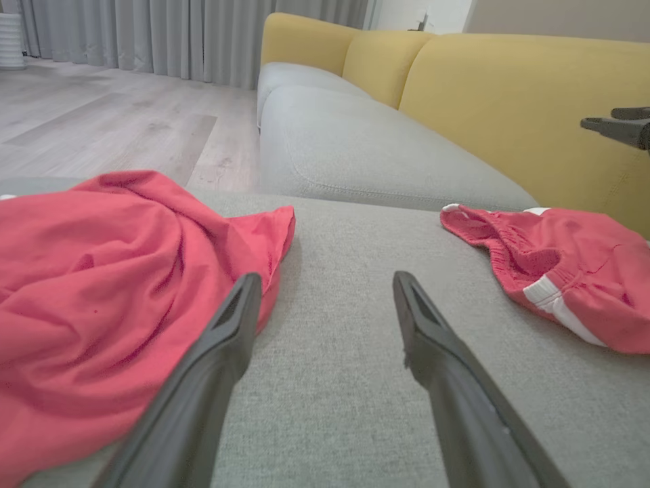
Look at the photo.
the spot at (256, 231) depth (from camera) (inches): 10.8
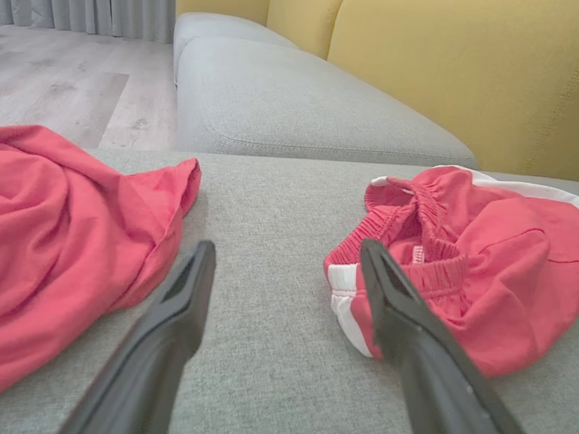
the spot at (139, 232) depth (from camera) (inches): 8.0
